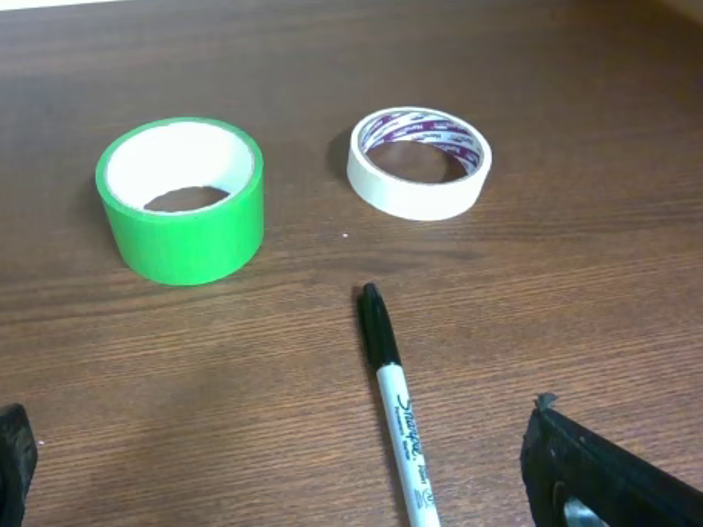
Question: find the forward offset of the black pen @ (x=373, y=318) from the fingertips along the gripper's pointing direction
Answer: The fingertips would draw level with the black pen @ (x=373, y=318) after a forward move of 144 mm.

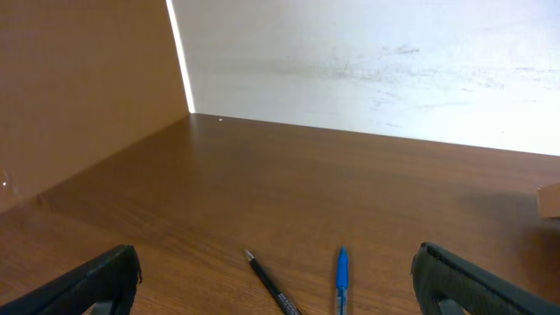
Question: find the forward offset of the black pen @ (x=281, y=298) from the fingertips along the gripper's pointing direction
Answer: The fingertips would draw level with the black pen @ (x=281, y=298) after a forward move of 114 mm.

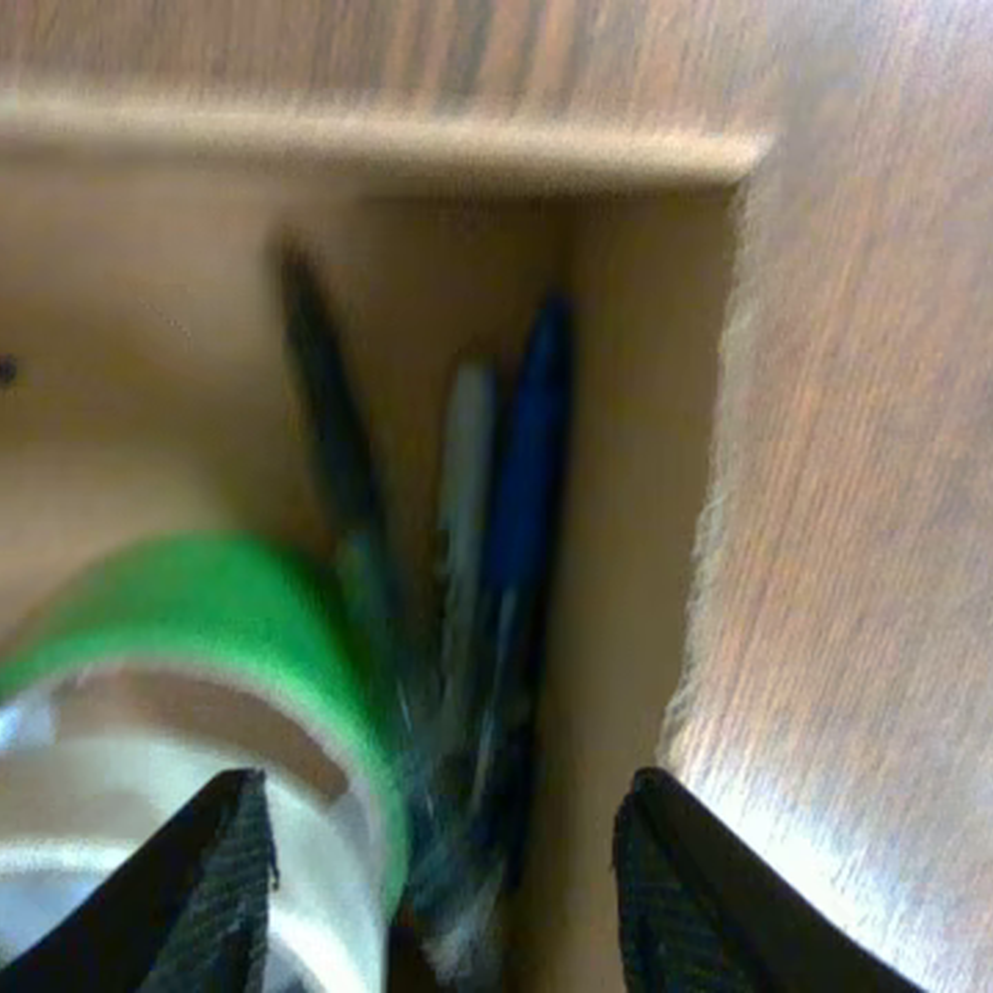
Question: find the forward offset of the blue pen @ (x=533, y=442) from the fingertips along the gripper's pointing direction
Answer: The fingertips would draw level with the blue pen @ (x=533, y=442) after a forward move of 101 mm.

